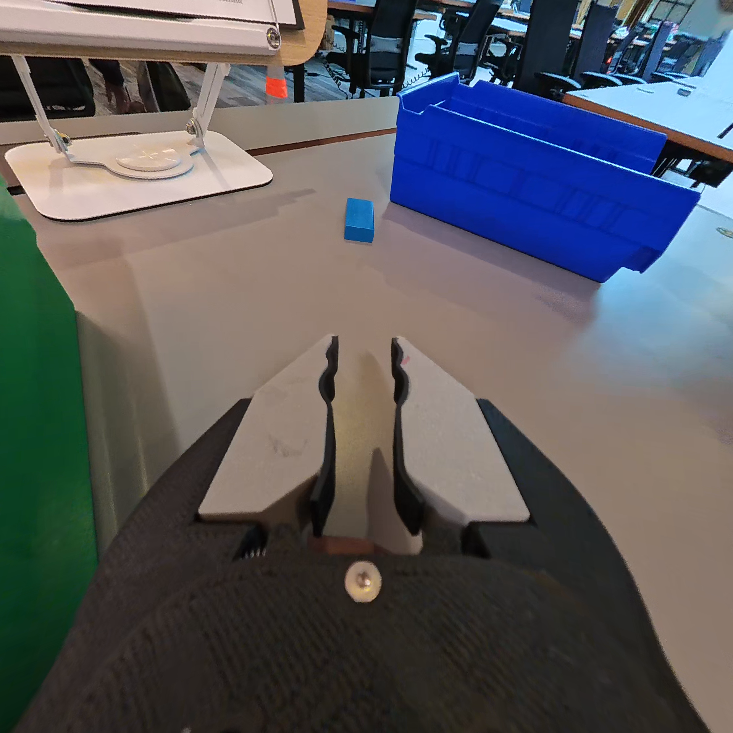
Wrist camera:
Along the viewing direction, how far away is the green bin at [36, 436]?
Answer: 0.114 metres.
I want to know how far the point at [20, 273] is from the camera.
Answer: 0.140 metres.
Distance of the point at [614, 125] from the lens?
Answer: 0.388 metres.
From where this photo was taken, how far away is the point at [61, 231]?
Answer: 0.259 metres.
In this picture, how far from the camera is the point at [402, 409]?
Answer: 0.091 metres.
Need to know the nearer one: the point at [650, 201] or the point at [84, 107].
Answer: The point at [650, 201].
